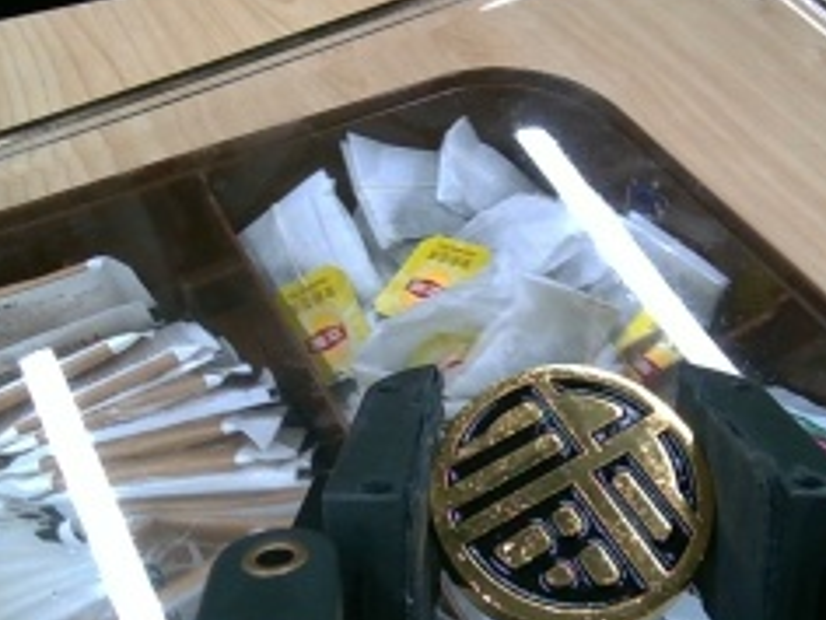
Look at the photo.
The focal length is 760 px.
Q1. How much is the width of the round black-and-gold knob? Roughly is fine.
A1. 33 mm

Q2. What is the depth value of the round black-and-gold knob? Roughly is fine.
A2. 90 mm

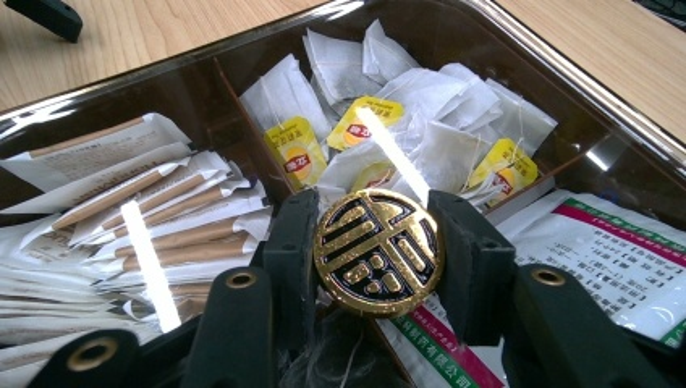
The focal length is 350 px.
Q3. What is the depth value of the round black-and-gold knob? Roughly is fine.
A3. 89 mm

